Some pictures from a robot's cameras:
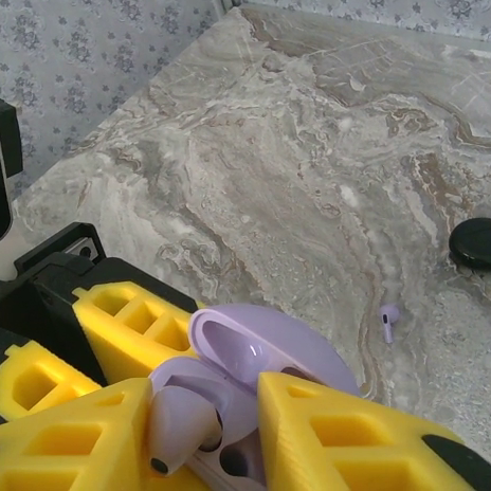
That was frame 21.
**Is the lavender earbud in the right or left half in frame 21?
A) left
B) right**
B)

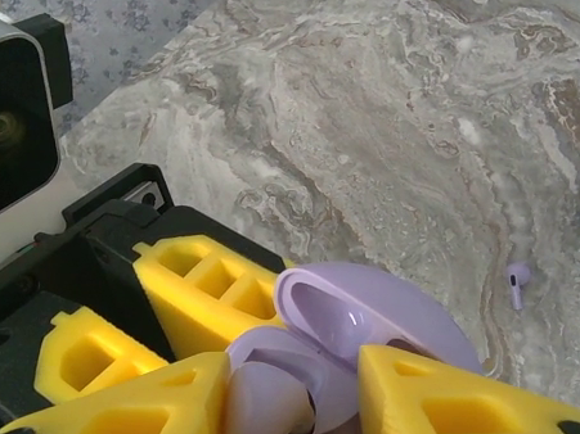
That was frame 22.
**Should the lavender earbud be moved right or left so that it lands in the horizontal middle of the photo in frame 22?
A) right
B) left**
B)

